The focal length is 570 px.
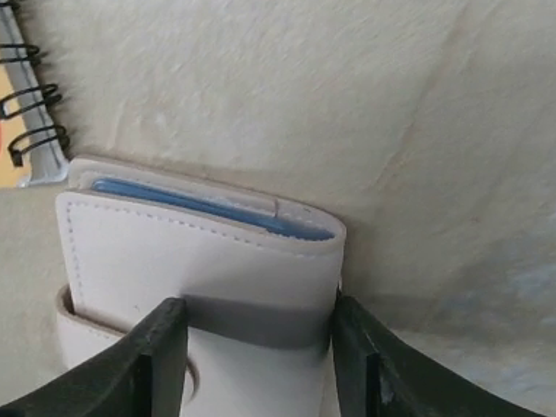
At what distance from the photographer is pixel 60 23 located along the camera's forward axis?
5.47 inches

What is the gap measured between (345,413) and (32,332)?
0.123 m

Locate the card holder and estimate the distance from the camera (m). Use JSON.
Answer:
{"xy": [211, 272], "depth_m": 0.142}

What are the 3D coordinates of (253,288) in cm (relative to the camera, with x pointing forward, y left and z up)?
(14.0, 0.6, -2.0)

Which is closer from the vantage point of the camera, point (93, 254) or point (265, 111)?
point (265, 111)

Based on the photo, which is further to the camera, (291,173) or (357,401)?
(291,173)

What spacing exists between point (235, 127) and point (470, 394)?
0.081 m

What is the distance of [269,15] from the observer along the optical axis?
12.4 cm

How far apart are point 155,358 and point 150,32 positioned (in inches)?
2.96

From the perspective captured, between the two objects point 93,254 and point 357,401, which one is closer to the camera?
point 357,401

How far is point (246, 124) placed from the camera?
0.446 feet

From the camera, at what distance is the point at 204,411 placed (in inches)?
6.42

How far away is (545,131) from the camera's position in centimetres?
11.7

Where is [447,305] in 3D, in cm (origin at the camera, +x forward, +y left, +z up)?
(14.1, -4.2, -2.4)

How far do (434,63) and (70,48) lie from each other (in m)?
0.086

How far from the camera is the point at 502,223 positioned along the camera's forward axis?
12.8 cm

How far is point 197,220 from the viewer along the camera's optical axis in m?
0.138

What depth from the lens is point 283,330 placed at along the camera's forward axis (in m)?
0.143
